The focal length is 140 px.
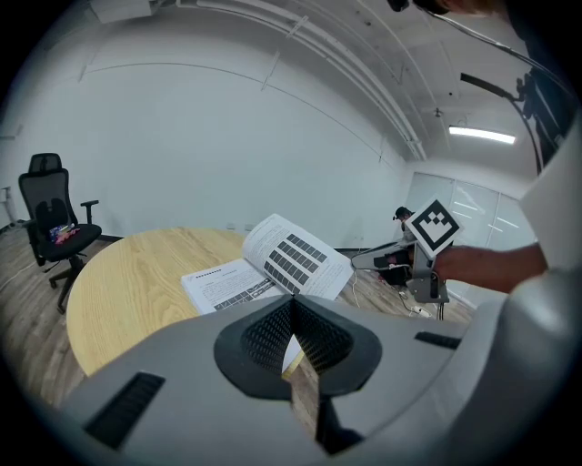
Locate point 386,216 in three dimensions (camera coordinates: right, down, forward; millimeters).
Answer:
(2527, -397, 3204)

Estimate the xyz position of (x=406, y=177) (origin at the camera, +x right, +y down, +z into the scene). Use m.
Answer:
(3.227, -1.502, 3.070)

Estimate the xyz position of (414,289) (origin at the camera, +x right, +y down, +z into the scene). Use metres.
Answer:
(0.197, 0.095, 0.167)

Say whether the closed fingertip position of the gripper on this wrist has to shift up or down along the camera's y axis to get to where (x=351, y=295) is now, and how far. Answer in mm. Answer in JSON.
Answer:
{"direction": "down", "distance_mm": 697}

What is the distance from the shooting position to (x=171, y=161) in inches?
42.19

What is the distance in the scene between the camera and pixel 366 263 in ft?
0.756

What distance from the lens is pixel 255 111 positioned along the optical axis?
1249mm

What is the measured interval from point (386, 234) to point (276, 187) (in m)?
3.539

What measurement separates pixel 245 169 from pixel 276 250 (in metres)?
1.463

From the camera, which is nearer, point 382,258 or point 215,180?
point 382,258

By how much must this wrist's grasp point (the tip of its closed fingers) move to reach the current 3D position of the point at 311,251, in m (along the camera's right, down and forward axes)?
(0.035, -0.010, 0.178)

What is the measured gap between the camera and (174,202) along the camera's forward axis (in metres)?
1.226

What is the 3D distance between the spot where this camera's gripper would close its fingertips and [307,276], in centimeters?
15.5

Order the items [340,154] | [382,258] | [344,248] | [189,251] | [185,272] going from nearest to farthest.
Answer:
1. [382,258]
2. [185,272]
3. [189,251]
4. [340,154]
5. [344,248]

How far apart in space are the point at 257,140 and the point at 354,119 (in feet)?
5.712

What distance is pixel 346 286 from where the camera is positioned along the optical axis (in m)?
1.610

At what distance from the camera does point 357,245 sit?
117.02 inches

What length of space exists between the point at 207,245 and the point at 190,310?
0.263 m

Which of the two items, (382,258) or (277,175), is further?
(277,175)

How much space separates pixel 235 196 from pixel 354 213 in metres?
2.140

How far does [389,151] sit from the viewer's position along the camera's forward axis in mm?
2498

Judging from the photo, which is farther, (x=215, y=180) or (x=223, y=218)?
(x=223, y=218)

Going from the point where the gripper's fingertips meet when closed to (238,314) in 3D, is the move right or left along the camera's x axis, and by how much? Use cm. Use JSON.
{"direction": "left", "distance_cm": 3.9}

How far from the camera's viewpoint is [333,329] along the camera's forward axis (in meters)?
0.061

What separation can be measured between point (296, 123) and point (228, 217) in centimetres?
147.2

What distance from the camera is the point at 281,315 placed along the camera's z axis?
84 millimetres

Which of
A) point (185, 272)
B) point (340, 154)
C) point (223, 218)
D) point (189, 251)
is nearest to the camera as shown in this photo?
point (185, 272)
